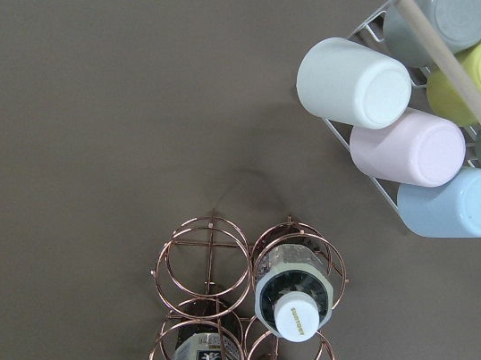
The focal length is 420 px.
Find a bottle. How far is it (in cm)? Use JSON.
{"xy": [294, 288], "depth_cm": 33.8}
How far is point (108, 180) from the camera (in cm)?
47.2
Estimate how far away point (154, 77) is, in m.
0.470
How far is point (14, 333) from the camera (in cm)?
47.3
